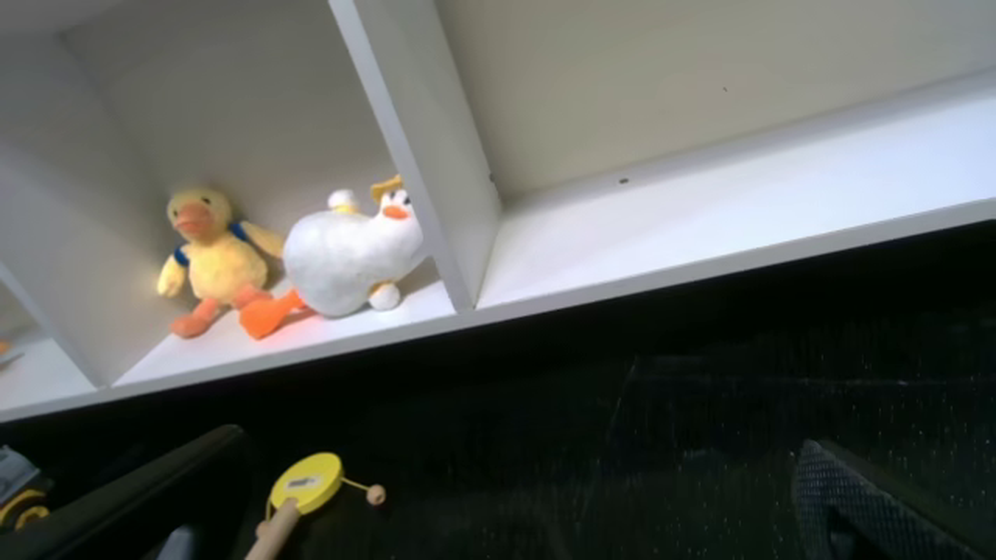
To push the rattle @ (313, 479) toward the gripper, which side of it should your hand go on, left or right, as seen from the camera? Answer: Left.
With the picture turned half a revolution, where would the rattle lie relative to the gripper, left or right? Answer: Right.
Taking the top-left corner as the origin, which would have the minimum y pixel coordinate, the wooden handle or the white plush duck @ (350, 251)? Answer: The white plush duck.
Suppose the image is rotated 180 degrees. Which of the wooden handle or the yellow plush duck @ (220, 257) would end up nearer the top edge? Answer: The wooden handle.
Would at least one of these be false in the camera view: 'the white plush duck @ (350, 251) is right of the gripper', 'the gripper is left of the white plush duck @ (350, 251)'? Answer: Yes.
